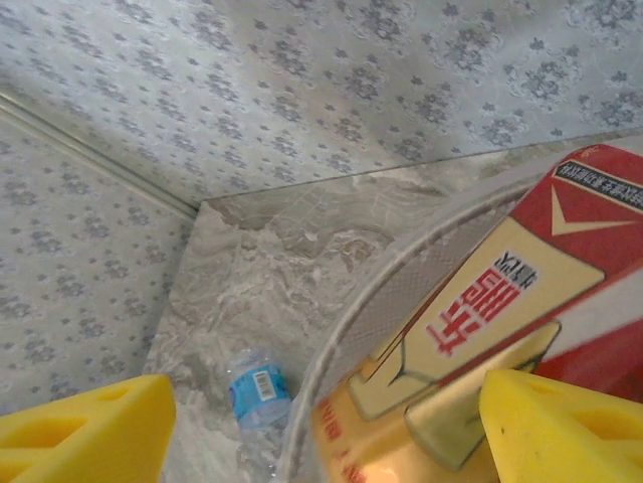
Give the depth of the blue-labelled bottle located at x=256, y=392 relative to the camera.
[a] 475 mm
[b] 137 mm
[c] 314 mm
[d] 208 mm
a
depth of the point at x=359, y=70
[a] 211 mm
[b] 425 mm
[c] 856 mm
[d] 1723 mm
b
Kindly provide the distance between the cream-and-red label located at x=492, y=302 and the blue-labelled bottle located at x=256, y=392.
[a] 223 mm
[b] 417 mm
b
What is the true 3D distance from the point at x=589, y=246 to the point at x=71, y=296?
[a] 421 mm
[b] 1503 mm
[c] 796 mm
c
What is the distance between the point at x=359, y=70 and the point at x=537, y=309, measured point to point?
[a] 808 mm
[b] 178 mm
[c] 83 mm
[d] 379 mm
d
